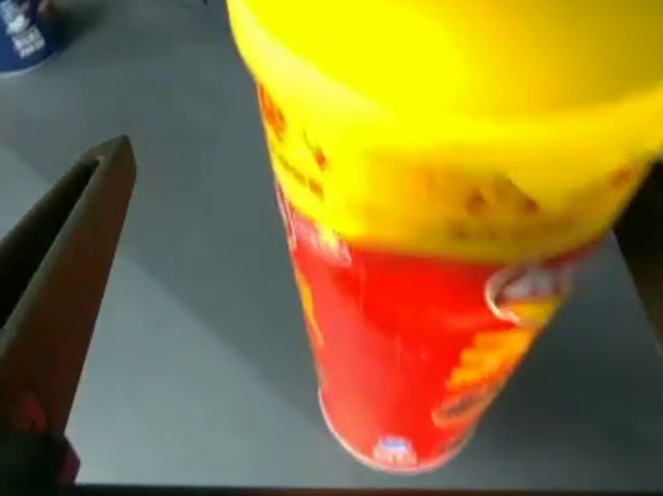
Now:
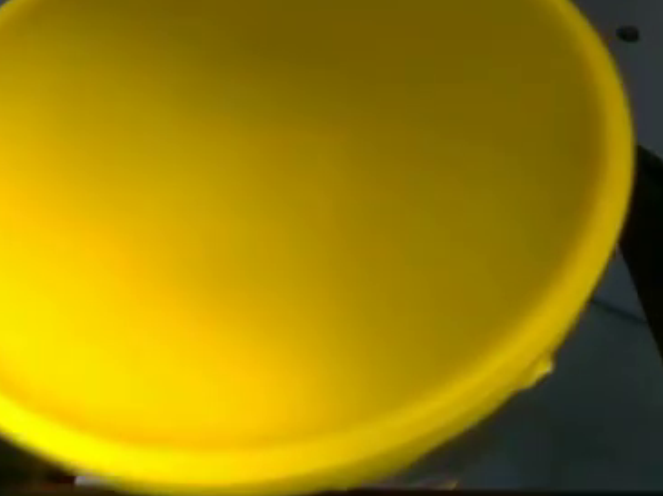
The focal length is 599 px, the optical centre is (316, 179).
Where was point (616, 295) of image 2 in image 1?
out of view
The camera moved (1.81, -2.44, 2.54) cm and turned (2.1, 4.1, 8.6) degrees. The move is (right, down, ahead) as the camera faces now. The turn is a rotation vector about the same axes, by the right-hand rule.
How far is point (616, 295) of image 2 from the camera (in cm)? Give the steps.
Same point in image 1: out of view, so can't triangulate
Estimated depth ≈ 25.5 cm
